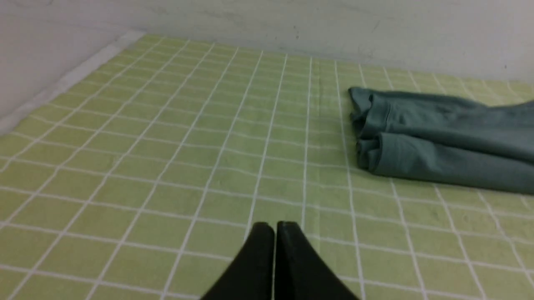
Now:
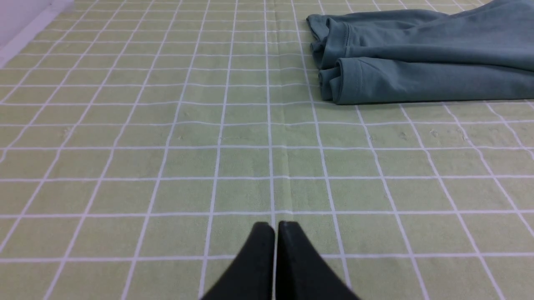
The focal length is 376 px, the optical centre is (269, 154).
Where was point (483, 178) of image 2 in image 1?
[513, 271]
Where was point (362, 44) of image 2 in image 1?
[401, 121]
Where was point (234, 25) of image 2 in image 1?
[280, 84]
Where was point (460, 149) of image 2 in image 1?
[492, 239]
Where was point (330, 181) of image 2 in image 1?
[360, 248]
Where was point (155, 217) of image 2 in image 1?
[187, 255]
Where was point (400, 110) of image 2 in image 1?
[434, 190]
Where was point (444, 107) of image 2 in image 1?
[479, 194]
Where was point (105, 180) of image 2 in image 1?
[144, 211]
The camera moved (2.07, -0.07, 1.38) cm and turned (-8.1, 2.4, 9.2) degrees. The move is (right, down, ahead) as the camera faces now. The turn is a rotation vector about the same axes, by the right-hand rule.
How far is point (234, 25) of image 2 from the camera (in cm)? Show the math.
Match in image 1: (280, 84)
Lens distortion: small
Without the rotation = (280, 84) rotated by (8.1, -2.4, -9.2) degrees = (248, 28)
Disparity in x = 248 - 234 = 14 px
Pixels from centre = 248 - 269 = -21 px
Depth = (focal length × move right - pixels from centre × move ahead) / disparity = (376 × 2.07 - (-21) × 1.38) / 14 = (778.32 - (-28.98)) / 14 = 807.3 / 14 = 57.7 cm
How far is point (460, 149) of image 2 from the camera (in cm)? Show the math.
Match in image 1: (492, 239)
Lens distortion: small
Without the rotation = (492, 239) rotated by (8.1, -2.4, -9.2) degrees = (474, 150)
Disparity in x = 474 - 460 = 14 px
Pixels from centre = 474 - 269 = 205 px
Depth = (focal length × move right - pixels from centre × move ahead) / disparity = (376 × 2.07 - 205 × 1.38) / 14 = (778.32 - 282.9) / 14 = 495.42 / 14 = 35.4 cm
